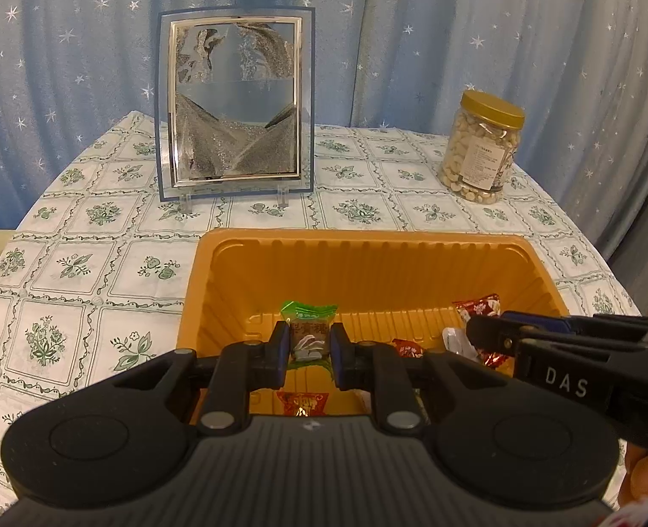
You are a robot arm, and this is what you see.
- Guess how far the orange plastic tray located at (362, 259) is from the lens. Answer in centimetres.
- Approximately 22.8 centimetres.
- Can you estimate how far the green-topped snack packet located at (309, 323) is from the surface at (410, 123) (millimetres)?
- Roughly 605 millimetres in a straight line.
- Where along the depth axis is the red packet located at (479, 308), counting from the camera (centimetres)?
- Close to 18.0 centimetres.
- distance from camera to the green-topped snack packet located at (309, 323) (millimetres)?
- About 152 millimetres.
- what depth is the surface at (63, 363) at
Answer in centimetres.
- Depth: 18.1 centimetres.
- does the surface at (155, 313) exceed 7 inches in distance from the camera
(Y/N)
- Y
